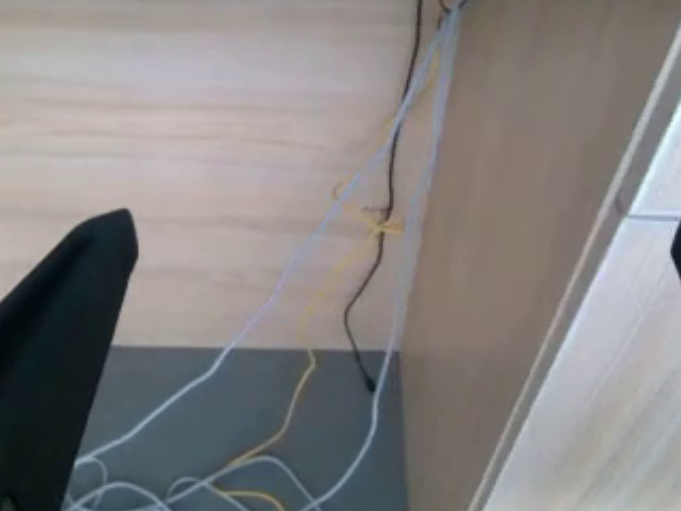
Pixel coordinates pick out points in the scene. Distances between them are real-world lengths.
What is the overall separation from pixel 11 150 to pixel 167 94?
0.219m

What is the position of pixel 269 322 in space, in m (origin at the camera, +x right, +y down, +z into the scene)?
(-0.112, 0.110, 1.105)

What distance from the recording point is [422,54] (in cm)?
74.7

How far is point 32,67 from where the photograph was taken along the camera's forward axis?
30.27 inches

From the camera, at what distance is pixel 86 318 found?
11.1cm

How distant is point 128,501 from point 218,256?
374 millimetres

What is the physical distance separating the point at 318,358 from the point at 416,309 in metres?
0.237

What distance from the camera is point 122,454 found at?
1036 mm

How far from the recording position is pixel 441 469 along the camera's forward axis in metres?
0.772

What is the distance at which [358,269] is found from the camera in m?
1.007

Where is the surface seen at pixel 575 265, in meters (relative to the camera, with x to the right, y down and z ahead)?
(0.139, 0.007, 0.407)

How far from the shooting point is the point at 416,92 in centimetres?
78.3

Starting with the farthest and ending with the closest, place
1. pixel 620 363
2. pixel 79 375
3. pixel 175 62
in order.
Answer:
pixel 175 62
pixel 620 363
pixel 79 375

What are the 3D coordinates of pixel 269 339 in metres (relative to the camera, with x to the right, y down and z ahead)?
(-0.116, 0.141, 1.139)

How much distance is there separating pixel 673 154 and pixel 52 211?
808 millimetres

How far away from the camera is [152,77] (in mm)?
779

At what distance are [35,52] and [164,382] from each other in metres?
0.553

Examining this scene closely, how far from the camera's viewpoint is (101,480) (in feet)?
3.328

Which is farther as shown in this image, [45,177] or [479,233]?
[45,177]

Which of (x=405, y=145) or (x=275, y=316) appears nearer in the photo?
(x=405, y=145)

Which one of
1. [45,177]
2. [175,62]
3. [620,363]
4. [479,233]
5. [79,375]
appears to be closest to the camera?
[79,375]

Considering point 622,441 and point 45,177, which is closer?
point 622,441

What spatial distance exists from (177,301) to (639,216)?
0.816 meters
